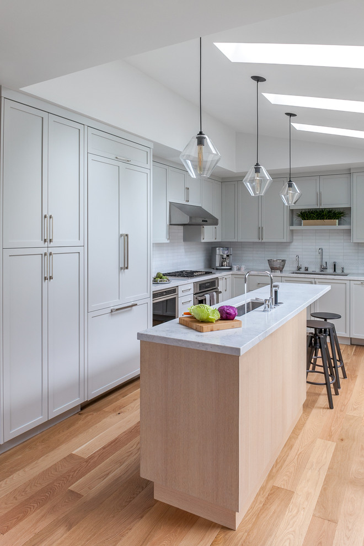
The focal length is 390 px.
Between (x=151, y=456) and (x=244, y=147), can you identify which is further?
(x=244, y=147)

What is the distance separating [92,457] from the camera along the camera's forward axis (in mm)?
2648

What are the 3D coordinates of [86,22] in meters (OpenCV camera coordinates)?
(-0.45, -1.18, 1.81)

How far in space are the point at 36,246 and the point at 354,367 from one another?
382 cm

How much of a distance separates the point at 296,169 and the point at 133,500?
193 inches

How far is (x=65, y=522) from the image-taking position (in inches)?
79.7

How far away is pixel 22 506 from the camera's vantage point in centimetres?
215

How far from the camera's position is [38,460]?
2609 millimetres

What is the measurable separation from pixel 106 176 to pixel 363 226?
3.87 m

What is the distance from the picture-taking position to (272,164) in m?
5.76

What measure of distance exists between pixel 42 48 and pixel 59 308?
179cm

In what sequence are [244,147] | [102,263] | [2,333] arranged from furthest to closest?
[244,147], [102,263], [2,333]

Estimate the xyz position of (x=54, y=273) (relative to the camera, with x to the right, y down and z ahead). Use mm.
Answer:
(-983, 6, 2973)

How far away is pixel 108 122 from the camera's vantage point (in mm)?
3365

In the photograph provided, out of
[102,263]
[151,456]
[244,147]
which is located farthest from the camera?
[244,147]

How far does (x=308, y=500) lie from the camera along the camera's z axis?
7.20 feet

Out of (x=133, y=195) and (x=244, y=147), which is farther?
(x=244, y=147)

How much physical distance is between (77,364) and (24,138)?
1811 millimetres

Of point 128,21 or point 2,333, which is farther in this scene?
point 2,333

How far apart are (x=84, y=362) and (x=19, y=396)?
2.16 feet

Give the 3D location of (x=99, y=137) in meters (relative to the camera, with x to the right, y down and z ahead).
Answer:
(-0.72, -1.18, 3.35)

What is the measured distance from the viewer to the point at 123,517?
6.76ft

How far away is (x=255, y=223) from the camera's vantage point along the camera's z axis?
20.7ft
